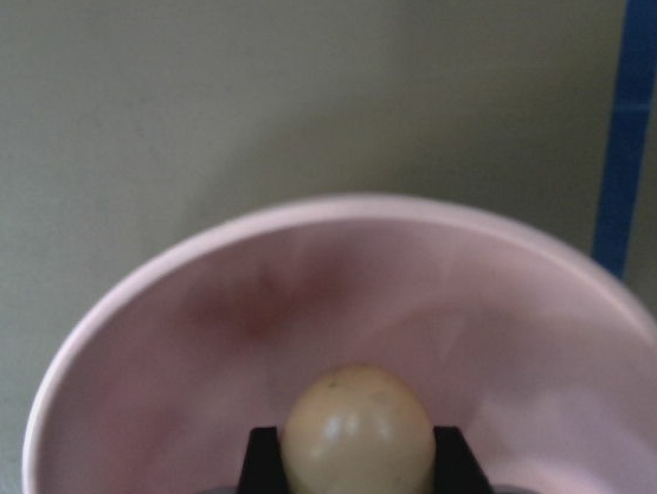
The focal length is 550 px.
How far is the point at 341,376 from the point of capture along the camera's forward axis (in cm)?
13.8

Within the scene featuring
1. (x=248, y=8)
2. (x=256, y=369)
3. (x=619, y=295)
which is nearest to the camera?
(x=619, y=295)

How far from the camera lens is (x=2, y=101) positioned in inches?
5.26

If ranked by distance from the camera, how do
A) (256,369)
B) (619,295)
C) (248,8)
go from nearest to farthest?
(619,295), (248,8), (256,369)

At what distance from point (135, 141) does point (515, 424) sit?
0.122 meters

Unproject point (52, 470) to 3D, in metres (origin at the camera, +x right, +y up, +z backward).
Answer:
(-0.056, -0.046, -0.109)

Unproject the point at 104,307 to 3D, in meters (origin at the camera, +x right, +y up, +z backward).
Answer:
(-0.038, -0.010, -0.091)

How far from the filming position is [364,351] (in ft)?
0.502

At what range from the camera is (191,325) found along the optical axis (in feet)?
0.433

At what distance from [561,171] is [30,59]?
0.442ft

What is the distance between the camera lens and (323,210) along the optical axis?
0.084 metres

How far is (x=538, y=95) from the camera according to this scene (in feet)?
0.448

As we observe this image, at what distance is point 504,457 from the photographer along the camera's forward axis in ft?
0.484

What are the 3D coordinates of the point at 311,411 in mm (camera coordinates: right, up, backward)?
(-4, -41, -135)

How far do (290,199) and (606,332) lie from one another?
3.07 inches

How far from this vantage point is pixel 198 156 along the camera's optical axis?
13.7cm

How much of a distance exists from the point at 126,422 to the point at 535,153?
4.75 inches

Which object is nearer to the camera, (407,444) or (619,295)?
(619,295)

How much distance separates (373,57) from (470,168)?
0.037 meters

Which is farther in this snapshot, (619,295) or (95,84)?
(95,84)

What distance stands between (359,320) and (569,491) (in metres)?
0.066

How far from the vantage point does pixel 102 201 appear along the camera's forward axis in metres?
0.141
